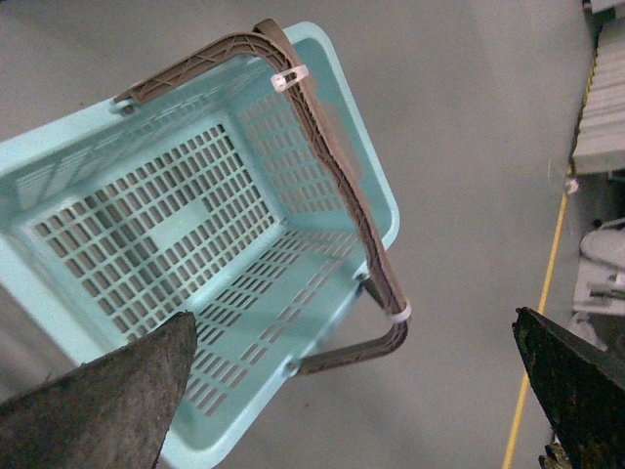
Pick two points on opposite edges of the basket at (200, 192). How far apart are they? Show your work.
Physical span ~ 28.7 cm
Edges: (131, 89), (275, 392)
Span in pixels = sqrt((275 - 131)**2 + (392 - 89)**2) = 335 px
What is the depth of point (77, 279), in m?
0.434
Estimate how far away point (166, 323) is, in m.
0.087
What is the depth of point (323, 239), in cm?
57.8
